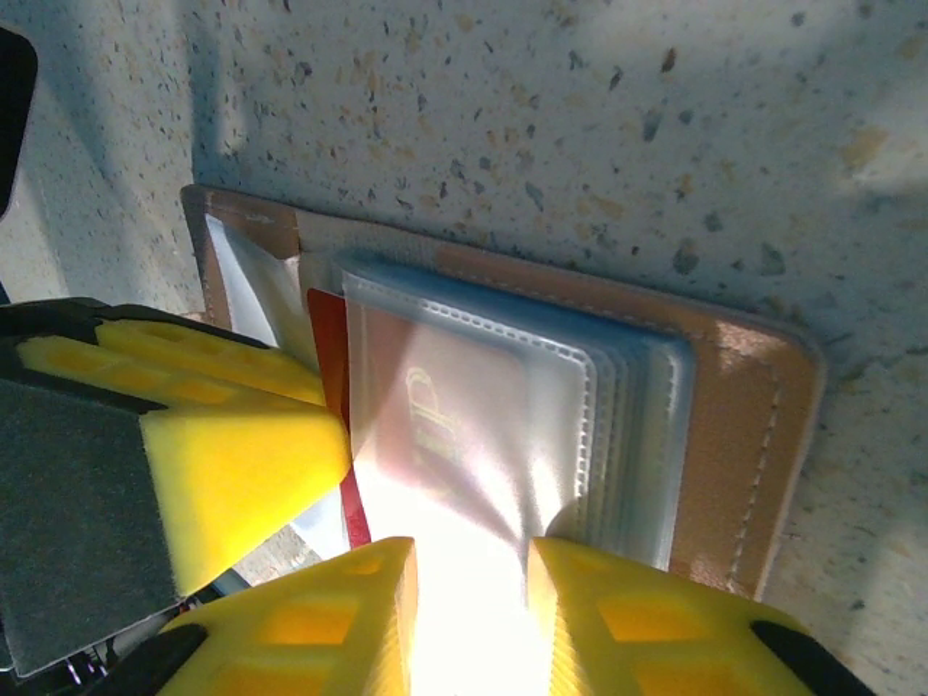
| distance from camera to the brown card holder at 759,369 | 3 inches |
